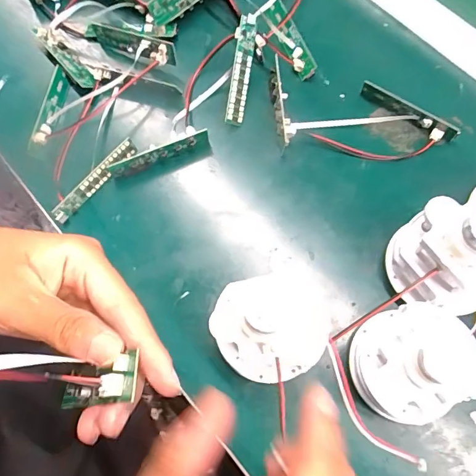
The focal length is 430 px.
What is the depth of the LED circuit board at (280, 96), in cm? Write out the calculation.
Edge pixels: (275, 54), (285, 148)
Real size: about 7.7 cm
Size in the image = sqrt((285 - 275)^2 + (148 - 54)^2) = 95 px
Distance from the camera = focal length * real size / size in the image = 430 * 7.7 / 95 = 34.9 cm
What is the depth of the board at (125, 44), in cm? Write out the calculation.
Edge pixels: (86, 32), (175, 57)
Real size: about 8.1 cm
Size in the image = sqrt((175 - 86)^2 + (57 - 32)^2) = 92 px
Distance from the camera = focal length * real size / size in the image = 430 * 8.1 / 92 = 37.9 cm
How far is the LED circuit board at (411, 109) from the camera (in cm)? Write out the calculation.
Edge pixels: (362, 86), (456, 136)
Real size: about 8.4 cm
Size in the image = sqrt((456 - 362)^2 + (136 - 86)^2) = 106 px
Distance from the camera = focal length * real size / size in the image = 430 * 8.4 / 106 = 34.1 cm
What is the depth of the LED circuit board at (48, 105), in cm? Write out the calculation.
Edge pixels: (64, 71), (38, 144)
Real size: about 6.5 cm
Size in the image = sqrt((64 - 38)^2 + (144 - 71)^2) = 77 px
Distance from the camera = focal length * real size / size in the image = 430 * 6.5 / 77 = 36.3 cm
